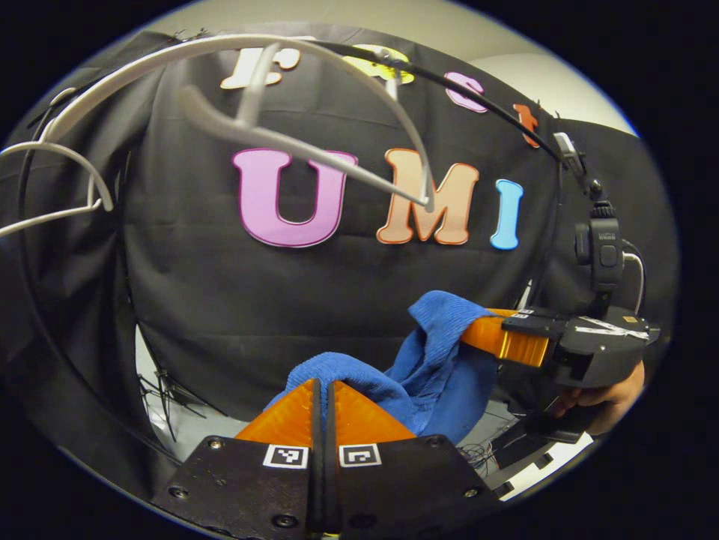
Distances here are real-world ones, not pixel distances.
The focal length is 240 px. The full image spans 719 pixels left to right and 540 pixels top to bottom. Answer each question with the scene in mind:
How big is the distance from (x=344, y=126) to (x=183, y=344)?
86.1cm

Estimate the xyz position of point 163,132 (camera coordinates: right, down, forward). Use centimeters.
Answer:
(-49.0, -42.8, 36.2)

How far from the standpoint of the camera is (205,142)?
0.424m

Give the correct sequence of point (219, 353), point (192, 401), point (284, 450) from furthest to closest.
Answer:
point (192, 401)
point (219, 353)
point (284, 450)

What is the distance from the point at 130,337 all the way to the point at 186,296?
0.264 m

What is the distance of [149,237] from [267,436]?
660 millimetres

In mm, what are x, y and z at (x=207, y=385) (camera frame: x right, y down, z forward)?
(-556, 504, 666)

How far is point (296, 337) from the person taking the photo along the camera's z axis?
651mm

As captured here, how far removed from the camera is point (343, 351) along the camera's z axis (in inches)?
28.14

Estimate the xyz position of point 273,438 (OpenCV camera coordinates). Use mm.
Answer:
(-31, 77, 69)

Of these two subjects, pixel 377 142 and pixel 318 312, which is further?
pixel 318 312

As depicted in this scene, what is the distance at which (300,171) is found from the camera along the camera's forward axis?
0.533 meters

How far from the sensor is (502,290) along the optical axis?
0.740 meters

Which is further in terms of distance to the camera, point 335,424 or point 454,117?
point 454,117

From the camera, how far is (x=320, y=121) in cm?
48.4

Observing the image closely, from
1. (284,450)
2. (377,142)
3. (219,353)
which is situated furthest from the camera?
(219,353)

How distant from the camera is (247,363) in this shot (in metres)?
0.643

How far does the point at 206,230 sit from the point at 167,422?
94.2 cm

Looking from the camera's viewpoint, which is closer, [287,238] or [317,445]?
[317,445]

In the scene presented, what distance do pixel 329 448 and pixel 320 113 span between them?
66.7 centimetres

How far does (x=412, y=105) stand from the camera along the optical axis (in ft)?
1.668

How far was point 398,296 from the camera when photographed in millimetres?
704

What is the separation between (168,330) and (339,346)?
547 mm
